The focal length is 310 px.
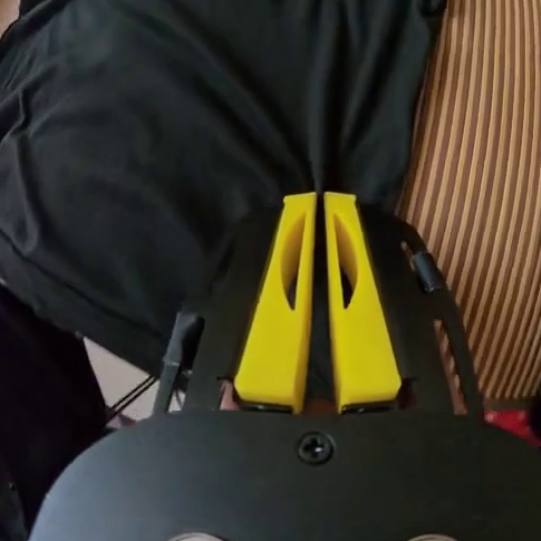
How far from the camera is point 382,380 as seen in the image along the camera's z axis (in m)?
0.065

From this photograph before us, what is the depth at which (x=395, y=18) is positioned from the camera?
162 millimetres

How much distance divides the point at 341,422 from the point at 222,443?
21mm

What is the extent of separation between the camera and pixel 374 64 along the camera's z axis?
0.557 feet

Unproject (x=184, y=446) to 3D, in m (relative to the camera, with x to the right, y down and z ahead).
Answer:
(-0.016, 0.032, 0.052)

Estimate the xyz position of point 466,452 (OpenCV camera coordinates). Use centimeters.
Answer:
(3.3, 3.5, 4.5)

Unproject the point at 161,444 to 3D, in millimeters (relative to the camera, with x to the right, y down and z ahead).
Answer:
(-20, 32, 53)

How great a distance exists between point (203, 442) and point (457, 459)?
1.75 inches

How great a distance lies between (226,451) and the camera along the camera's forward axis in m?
0.051

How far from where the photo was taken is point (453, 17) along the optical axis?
0.554 feet

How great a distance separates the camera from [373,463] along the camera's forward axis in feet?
0.154

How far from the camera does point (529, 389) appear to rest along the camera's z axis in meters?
0.190

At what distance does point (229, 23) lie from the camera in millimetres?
190

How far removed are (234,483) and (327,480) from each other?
1.5 cm

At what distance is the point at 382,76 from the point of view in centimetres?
17.3
